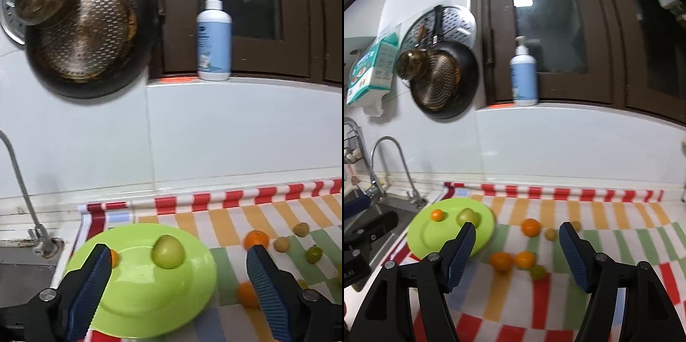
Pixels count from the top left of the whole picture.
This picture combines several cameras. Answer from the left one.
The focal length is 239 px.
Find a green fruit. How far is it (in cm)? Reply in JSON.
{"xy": [168, 252], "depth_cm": 32.6}
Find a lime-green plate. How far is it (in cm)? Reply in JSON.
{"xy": [143, 311], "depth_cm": 27.3}
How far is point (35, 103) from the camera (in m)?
0.357
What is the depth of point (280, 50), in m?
0.422
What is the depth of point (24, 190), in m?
0.334
